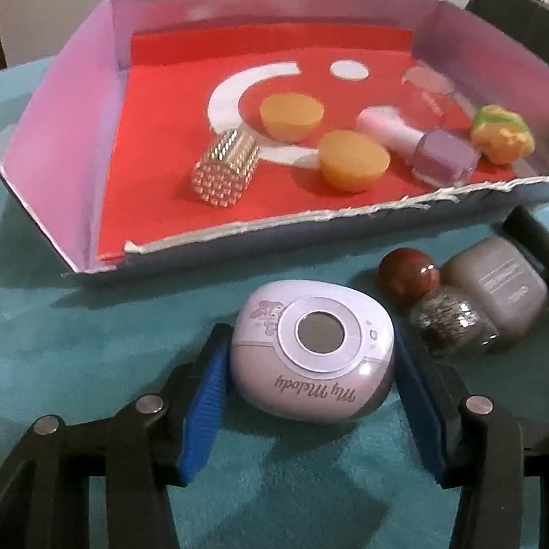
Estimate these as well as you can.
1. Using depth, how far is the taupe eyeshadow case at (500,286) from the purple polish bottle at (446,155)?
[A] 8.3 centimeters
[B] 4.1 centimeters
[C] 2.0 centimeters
[A] 8.3 centimeters
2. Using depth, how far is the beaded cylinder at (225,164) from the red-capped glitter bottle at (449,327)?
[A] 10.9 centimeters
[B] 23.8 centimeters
[A] 10.9 centimeters
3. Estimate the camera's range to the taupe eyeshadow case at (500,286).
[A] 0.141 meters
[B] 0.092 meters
[A] 0.141 meters
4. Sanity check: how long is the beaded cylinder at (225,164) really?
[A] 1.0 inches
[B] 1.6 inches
[B] 1.6 inches
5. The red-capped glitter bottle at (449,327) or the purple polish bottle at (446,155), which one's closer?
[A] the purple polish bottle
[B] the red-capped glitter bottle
[B] the red-capped glitter bottle
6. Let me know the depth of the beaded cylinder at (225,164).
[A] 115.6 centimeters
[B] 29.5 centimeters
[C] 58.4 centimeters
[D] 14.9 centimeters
[D] 14.9 centimeters
